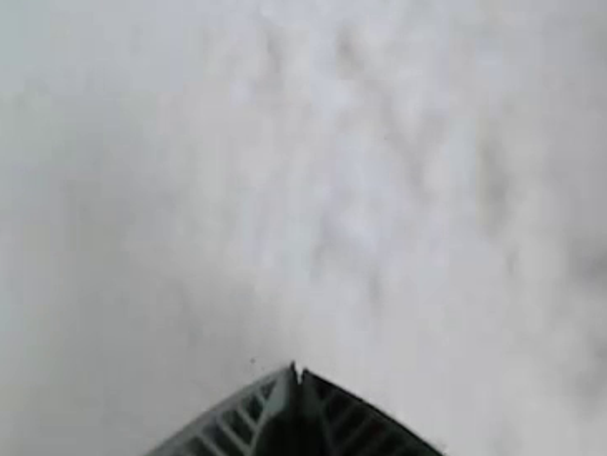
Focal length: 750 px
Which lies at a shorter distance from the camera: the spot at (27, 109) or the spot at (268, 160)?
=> The spot at (268, 160).
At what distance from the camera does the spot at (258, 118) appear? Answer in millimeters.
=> Around 201 mm.
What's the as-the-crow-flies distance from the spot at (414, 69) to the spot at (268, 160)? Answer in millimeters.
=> Around 44 mm.
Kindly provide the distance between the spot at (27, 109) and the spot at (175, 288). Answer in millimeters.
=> Around 77 mm.
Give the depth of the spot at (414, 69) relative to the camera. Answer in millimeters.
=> Around 190 mm.
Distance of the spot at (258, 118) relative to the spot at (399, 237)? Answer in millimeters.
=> Around 52 mm.
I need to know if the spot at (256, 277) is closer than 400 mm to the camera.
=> Yes.
